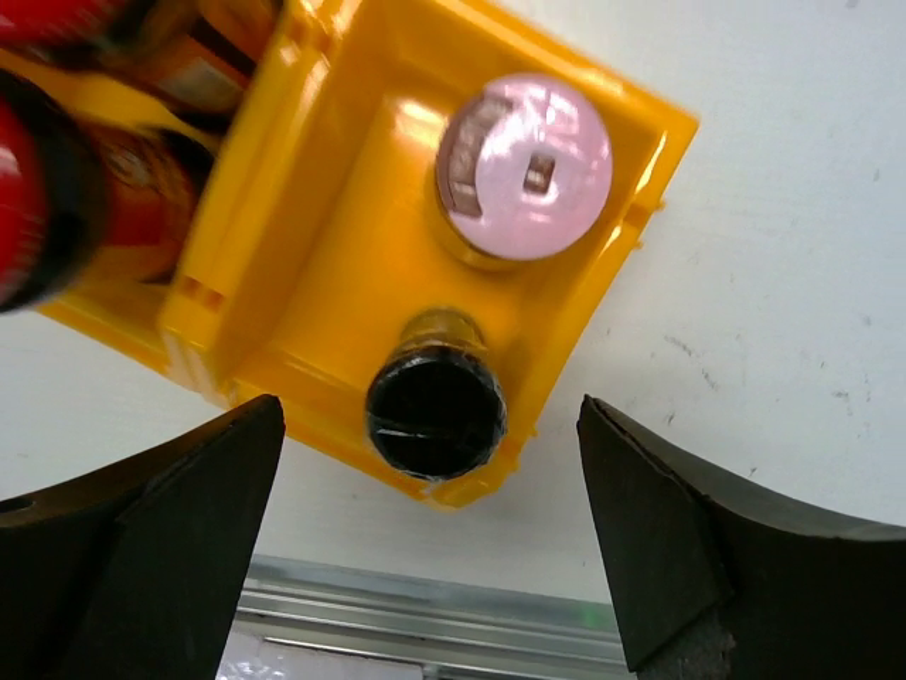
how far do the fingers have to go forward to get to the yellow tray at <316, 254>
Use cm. 11.3cm
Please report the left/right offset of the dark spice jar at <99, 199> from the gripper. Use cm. 9.3cm left
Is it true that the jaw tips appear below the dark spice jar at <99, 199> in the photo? Yes
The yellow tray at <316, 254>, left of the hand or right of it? Left
